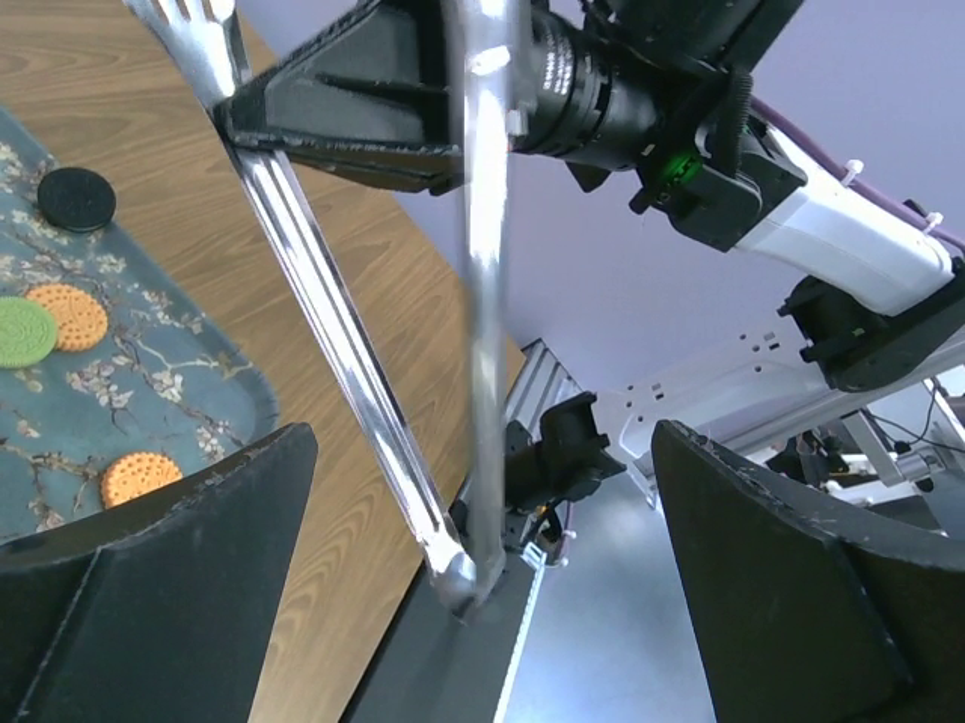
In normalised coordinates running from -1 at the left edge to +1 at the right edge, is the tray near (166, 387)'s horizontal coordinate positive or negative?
negative
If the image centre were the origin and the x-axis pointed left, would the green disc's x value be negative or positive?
positive
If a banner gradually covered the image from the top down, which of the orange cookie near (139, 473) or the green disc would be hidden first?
the green disc
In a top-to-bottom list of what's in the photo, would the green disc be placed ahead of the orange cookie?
yes
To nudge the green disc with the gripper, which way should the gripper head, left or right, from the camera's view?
left
